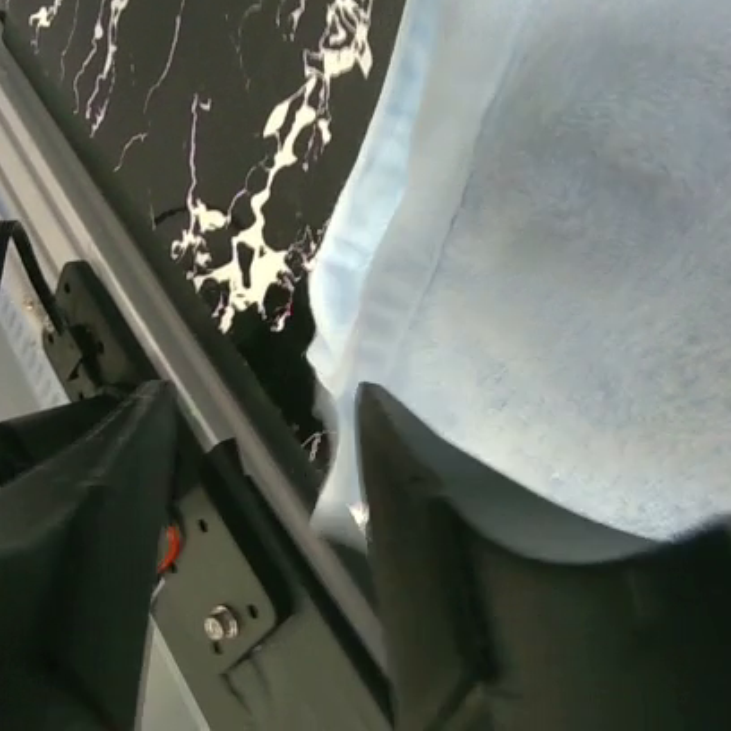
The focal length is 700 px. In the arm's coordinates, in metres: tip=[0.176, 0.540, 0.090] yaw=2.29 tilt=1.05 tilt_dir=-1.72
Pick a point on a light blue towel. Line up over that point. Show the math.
Light blue towel: at (577, 257)
Spot straight below the gripper: (459, 351)
Error right in the image ≈ 0.034 m
Error up in the image ≈ 0.028 m
Image right, in the arm's axes = (cos(yaw), sin(yaw)) = (cos(2.29), sin(2.29)) = (-0.659, 0.752)
Image up, in the arm's axes = (-sin(yaw), cos(yaw)) = (-0.752, -0.659)
Move = error right × image right + error up × image up = 0.034 × (-0.659, 0.752) + 0.028 × (-0.752, -0.659) = (-0.043, 0.007) m
New position = tip + move = (0.176, 0.540) + (-0.043, 0.007) = (0.133, 0.547) m
Length of the move = √((-0.043)² + 0.007²) = 0.044 m
Lined up before moving (within 0.02 m)? 0.044 ≥ 0.02, so no
